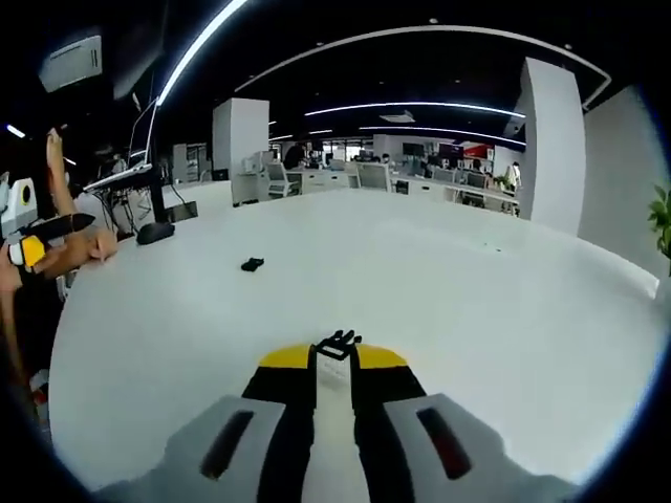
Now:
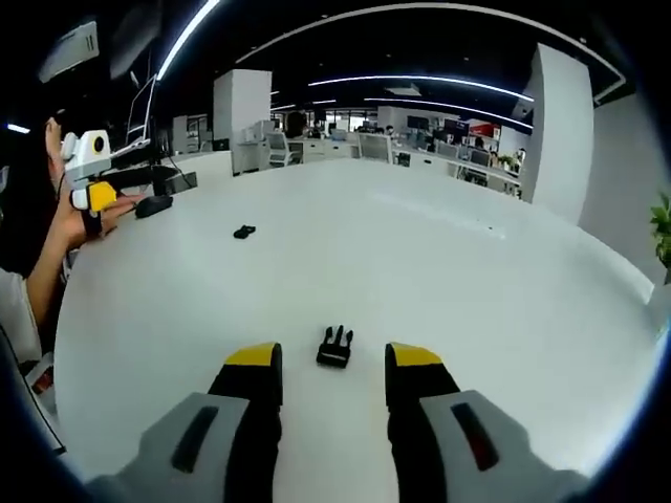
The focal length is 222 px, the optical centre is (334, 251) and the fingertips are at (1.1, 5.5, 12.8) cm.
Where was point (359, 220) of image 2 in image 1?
[364, 250]
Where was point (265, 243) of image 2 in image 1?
[273, 275]
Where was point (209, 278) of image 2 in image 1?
[215, 310]
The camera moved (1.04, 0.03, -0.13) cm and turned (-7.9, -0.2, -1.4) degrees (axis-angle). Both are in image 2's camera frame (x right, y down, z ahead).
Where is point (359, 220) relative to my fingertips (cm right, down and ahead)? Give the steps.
In image 1: (364, 250)
Lens distortion: small
With the camera's turn undone = (364, 250) rotated by (7.9, 0.2, 1.4) degrees = (365, 220)
Disparity in x = 365 - 359 = 6 px, too small to triangulate
Estimated depth ≈ 34.0 cm
Right of the camera = (x - centre x) · depth / focal length = (359 - 334) · 34.0 / 222 = 3.8 cm
Down from the camera = (y - centre y) · depth / focal length = (220 - 251) · 34.0 / 222 = -4.7 cm
From the fingertips = (right, down, depth) - fingertips = (3.8, -4.7, 34.0) - (1.1, 5.5, 12.8) = (2.7, -10.2, 21.2) cm
Is that point where the fingertips would close? no
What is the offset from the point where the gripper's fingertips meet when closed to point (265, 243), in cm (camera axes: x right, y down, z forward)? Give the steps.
In image 1: (273, 275)
Lens distortion: small
With the camera's turn undone = (273, 275) rotated by (7.9, 0.2, 1.4) degrees = (274, 243)
Disparity in x = 274 - 265 = 9 px, too small to triangulate
Estimated depth ≈ 26.7 cm
Right of the camera ≈ -8.5 cm
Down from the camera ≈ -1.0 cm
From the fingertips = (right, down, depth) - fingertips = (-8.5, -1.0, 26.7) - (1.1, 5.5, 12.8) = (-9.6, -6.5, 13.9) cm
Is that point where the fingertips would close? no
